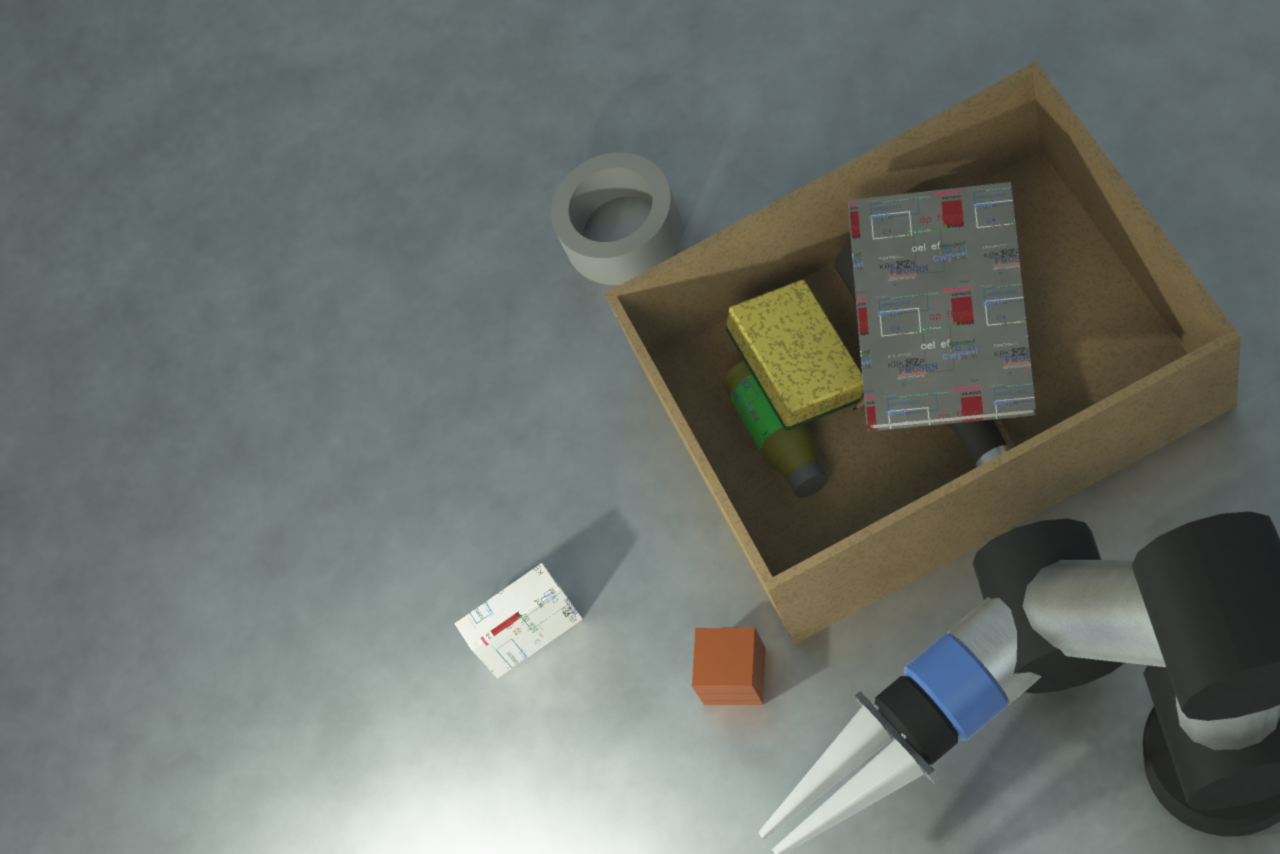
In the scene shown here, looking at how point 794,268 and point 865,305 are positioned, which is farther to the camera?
point 794,268

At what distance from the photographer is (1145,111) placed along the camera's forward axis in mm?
1776

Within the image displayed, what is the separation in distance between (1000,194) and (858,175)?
0.393ft

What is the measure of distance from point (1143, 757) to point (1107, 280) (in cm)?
41.5

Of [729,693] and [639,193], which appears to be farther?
[639,193]

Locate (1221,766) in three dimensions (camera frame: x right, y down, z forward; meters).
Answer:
(0.392, 0.229, 1.388)

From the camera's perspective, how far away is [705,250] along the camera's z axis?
167.9 cm

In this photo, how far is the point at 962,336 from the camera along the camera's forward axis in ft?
5.291

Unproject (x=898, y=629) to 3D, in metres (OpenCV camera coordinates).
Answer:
(0.204, 0.160, 1.625)

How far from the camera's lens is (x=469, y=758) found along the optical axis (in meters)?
1.662

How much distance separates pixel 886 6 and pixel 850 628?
0.603 m

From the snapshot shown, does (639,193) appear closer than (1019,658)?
No

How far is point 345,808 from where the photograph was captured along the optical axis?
1.668 meters

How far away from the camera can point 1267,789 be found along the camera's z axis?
143.3 cm

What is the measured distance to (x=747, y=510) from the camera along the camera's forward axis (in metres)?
1.696

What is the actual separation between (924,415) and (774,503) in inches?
6.36

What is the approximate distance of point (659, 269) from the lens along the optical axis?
167.8cm
